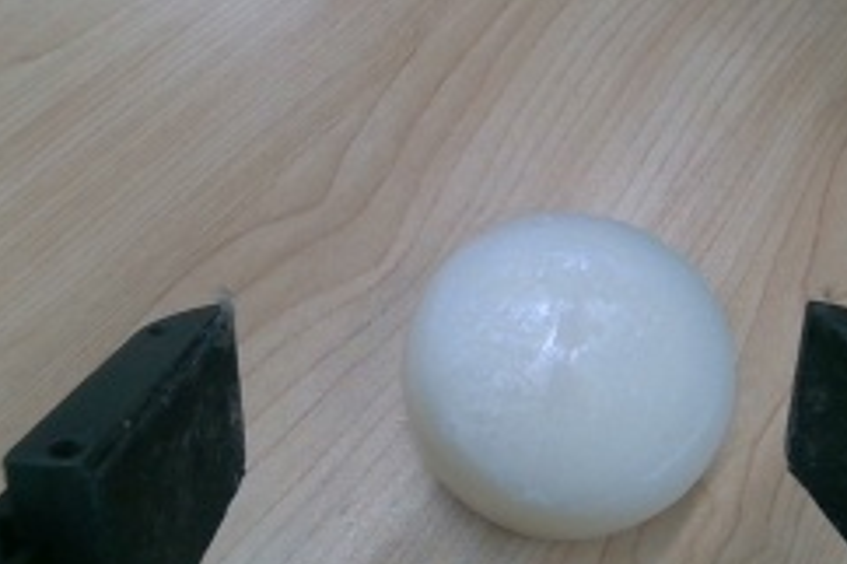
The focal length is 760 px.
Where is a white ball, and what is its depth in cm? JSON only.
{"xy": [568, 383], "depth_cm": 13.9}
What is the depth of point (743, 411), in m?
0.173
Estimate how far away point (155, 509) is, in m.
0.074
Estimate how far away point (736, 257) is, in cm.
19.0
